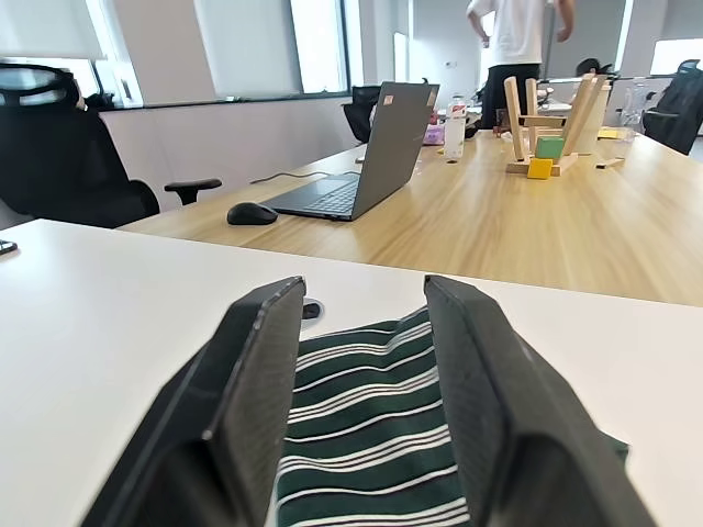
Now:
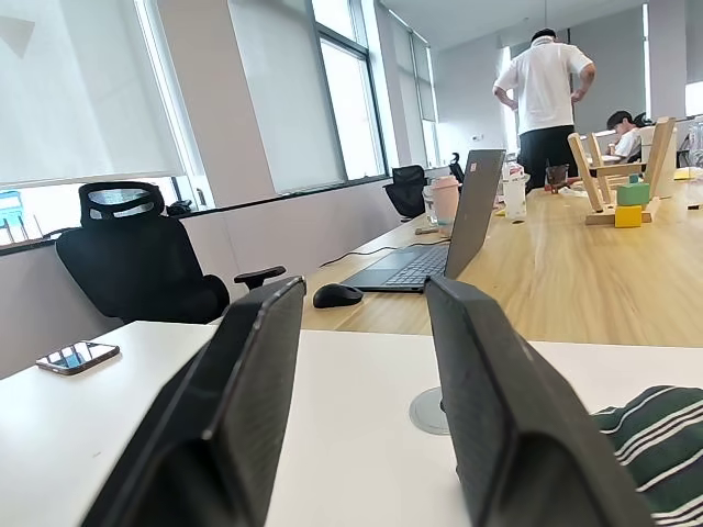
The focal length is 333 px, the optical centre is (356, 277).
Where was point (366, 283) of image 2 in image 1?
[284, 206]
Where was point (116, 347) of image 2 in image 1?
[14, 244]
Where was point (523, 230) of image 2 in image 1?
[452, 170]
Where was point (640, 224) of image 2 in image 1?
[548, 177]
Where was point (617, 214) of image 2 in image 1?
[531, 165]
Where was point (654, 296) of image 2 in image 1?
[515, 241]
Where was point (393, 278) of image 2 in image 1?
[313, 203]
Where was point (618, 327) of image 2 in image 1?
[472, 263]
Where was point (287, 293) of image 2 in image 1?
on the gripper
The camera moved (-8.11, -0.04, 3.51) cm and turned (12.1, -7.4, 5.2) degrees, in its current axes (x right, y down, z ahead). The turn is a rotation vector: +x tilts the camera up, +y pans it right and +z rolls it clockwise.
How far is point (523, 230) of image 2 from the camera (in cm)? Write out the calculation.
In image 1: (452, 170)
Lens distortion: small
Corrected for the turn = (452, 170) rotated by (-12.1, 7.4, -5.2) degrees = (488, 231)
Shift in x = 488 − 523 = -35 px
Pixels from centre = 488 − 356 = 132 px
Depth = (focal length × move right − pixels from centre × move ahead) ÷ shift = (333 × (-8.11) − 132 × 3.51) ÷ (-35) = (-2700.63 − 463.32) ÷ (-35) = -3163.95 ÷ (-35) = 90.4 cm
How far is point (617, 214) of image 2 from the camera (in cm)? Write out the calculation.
In image 1: (531, 165)
Lens distortion: small
Corrected for the turn = (531, 165) rotated by (-12.1, 7.4, -5.2) degrees = (570, 216)
Shift in x = 570 − 617 = -47 px
Pixels from centre = 570 − 356 = 214 px
Depth = (focal length × move right − pixels from centre × move ahead) ÷ shift = (333 × (-8.11) − 214 × 3.51) ÷ (-47) = (-2700.63 − 751.14) ÷ (-47) = -3451.77 ÷ (-47) = 73.4 cm
